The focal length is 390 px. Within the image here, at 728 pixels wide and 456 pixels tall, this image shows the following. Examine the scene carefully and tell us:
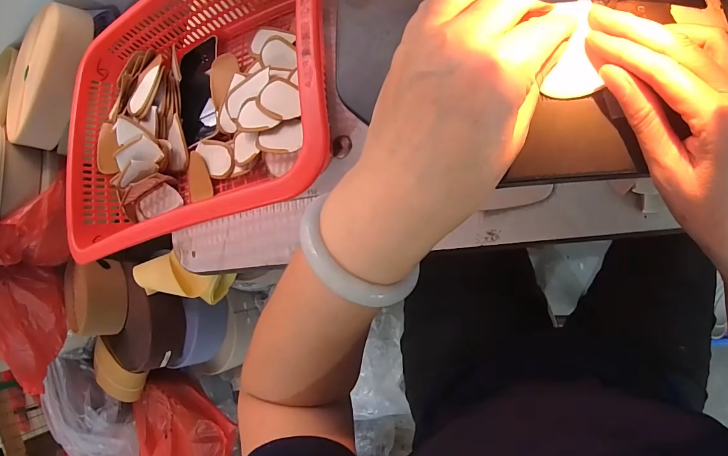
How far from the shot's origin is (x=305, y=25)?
0.956 ft

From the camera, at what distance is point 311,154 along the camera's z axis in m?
0.28

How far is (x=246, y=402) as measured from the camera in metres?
0.28

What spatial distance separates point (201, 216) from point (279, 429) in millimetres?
181

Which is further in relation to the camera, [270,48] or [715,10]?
[270,48]

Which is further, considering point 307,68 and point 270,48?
point 270,48

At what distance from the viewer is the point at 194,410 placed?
0.81 meters

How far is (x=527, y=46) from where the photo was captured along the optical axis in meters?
0.14

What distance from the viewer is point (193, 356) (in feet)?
2.61

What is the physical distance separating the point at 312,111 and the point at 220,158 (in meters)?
0.20

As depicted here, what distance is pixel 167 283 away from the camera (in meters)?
0.67

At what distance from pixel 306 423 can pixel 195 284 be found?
18.57 inches

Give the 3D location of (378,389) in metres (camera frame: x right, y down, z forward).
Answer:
(0.018, 0.363, 0.843)

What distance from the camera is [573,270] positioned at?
990 millimetres

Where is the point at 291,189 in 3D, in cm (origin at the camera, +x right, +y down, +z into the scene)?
(-5.4, -2.8, 28.7)

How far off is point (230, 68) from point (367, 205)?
37.8 centimetres

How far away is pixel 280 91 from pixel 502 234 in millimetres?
269

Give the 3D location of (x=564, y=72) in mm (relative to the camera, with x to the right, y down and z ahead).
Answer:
(101, -85, 177)

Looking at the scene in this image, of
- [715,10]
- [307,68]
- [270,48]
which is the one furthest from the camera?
[270,48]

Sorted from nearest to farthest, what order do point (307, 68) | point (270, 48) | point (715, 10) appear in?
point (715, 10), point (307, 68), point (270, 48)

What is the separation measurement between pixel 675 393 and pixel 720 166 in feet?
1.13

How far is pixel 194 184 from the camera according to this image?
1.519 ft
